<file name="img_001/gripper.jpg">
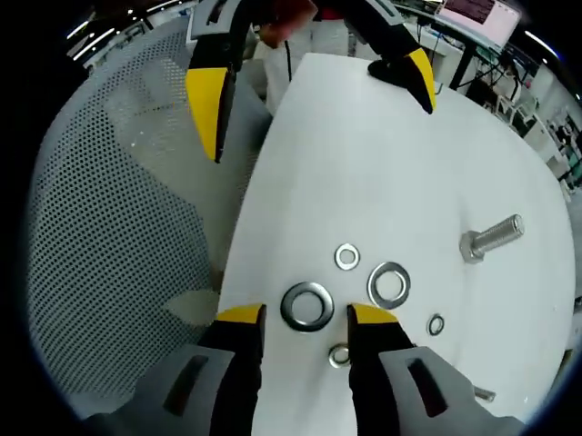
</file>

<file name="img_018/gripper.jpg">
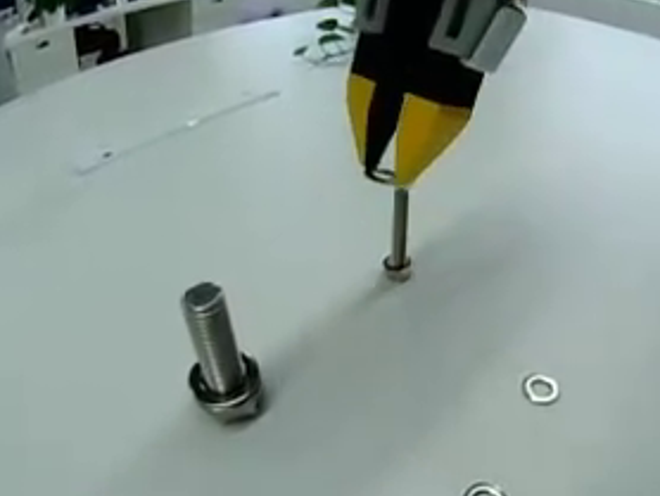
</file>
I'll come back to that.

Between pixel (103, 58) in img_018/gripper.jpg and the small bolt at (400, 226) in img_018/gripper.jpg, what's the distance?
It's about 326.0 cm.
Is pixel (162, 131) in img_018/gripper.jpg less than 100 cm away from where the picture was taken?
Yes
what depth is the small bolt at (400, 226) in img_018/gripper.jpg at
It's about 30.0 cm away.
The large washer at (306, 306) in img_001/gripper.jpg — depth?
Its depth is about 12.5 cm.
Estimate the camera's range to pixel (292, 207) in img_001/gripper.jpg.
Its depth is about 15.4 cm.
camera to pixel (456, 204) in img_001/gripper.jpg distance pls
14.9 cm or so.
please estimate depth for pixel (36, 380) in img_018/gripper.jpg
25.4 cm from the camera.
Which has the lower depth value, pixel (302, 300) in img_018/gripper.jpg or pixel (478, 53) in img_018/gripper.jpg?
The closer one is pixel (478, 53) in img_018/gripper.jpg.
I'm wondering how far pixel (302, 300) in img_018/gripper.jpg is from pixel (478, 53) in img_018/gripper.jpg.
I get 17.8 cm.
